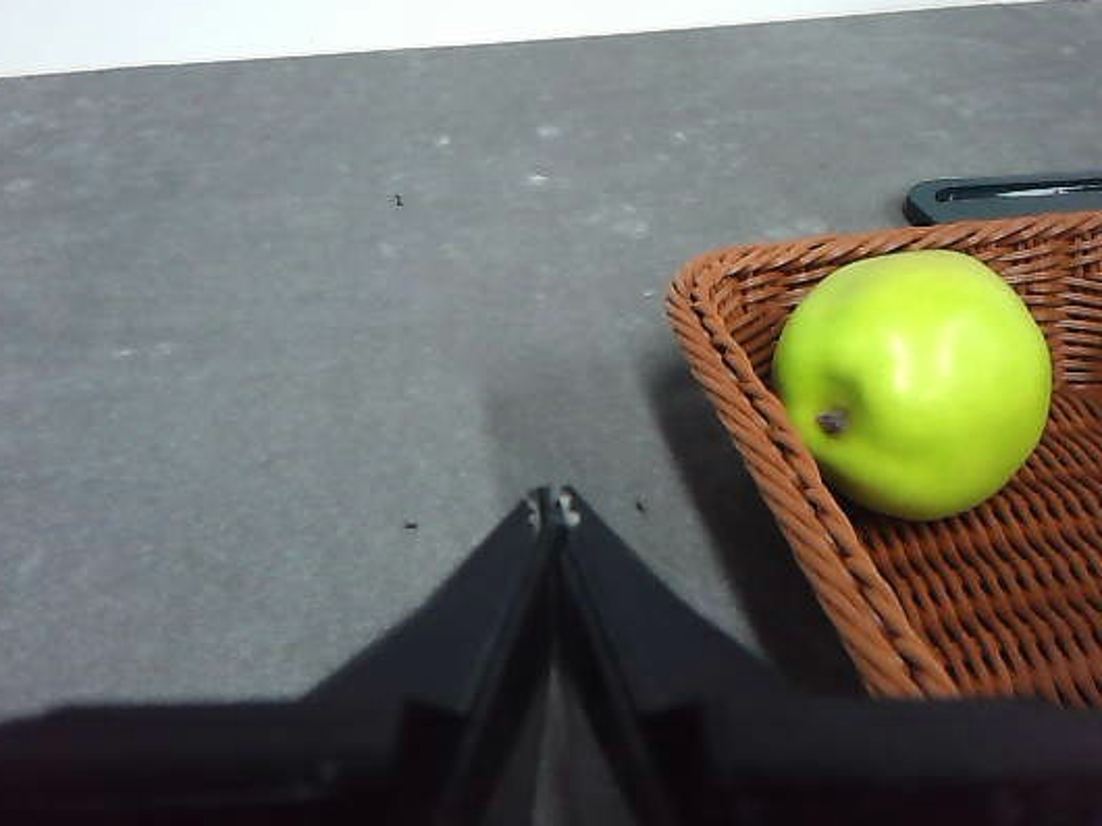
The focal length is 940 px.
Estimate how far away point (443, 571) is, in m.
0.28
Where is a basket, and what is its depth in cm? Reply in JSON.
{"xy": [745, 392], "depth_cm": 24.7}
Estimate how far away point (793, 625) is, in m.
0.26
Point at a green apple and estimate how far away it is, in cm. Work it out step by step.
Location: (913, 383)
Edge pixels: (820, 281), (1014, 476)
Size in pixels = sqrt((1014 - 820)^2 + (476 - 281)^2) = 275 px
True size ≈ 7.2 cm
Distance from the camera = focal length * true size / size in pixels = 940 * 7.2 / 275 = 24.6 cm
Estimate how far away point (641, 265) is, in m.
0.43
